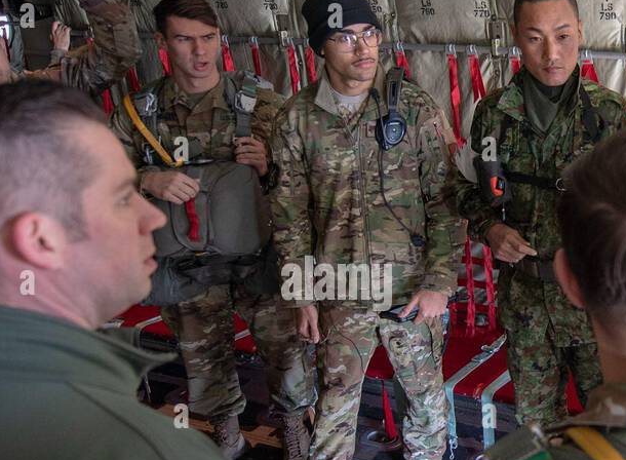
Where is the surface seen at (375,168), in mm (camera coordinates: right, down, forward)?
(282, -266, 3711)

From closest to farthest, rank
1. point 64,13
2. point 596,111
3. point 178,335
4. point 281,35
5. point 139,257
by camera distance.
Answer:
point 139,257, point 596,111, point 178,335, point 281,35, point 64,13

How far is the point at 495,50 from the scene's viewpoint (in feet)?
17.0

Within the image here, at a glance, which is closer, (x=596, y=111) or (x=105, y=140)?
(x=105, y=140)

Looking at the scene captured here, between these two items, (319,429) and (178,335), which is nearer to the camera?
(319,429)

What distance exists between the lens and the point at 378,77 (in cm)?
385

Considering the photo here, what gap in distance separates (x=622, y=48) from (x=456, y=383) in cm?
216

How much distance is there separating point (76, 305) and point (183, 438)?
11.5 inches

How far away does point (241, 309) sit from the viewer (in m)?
4.35

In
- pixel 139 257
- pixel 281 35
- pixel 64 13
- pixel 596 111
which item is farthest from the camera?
pixel 64 13

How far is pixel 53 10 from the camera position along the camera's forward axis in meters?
7.39

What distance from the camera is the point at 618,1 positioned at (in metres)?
4.70

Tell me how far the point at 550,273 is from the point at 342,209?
3.21 ft

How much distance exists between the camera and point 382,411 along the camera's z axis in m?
4.74

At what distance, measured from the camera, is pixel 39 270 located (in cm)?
134

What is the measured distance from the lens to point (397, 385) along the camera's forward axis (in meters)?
3.92

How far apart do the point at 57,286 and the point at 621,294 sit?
0.91m

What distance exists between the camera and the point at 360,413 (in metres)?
4.74

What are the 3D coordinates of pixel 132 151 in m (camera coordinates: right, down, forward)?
(-0.91, -0.39, 4.22)

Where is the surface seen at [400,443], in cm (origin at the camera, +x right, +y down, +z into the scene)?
(49, 119, 440)

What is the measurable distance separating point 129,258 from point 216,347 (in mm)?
3045

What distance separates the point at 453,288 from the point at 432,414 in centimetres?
64
